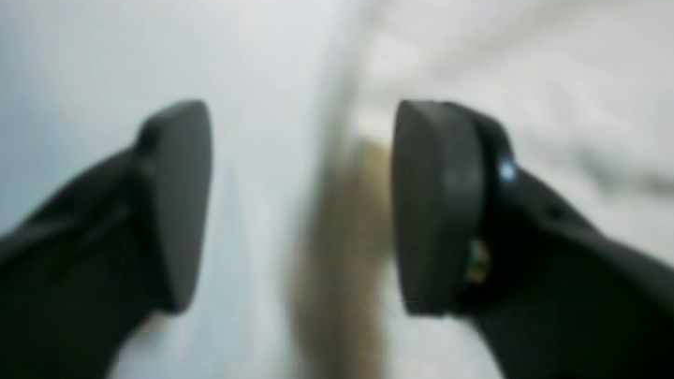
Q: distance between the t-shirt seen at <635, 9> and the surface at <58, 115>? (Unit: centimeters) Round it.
16 cm
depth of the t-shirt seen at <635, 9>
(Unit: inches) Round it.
6 in
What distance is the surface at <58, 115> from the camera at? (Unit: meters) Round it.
0.13 m
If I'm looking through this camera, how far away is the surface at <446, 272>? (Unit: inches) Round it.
4 in
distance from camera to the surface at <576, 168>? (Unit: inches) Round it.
6 in
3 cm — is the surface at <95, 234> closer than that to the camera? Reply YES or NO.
NO
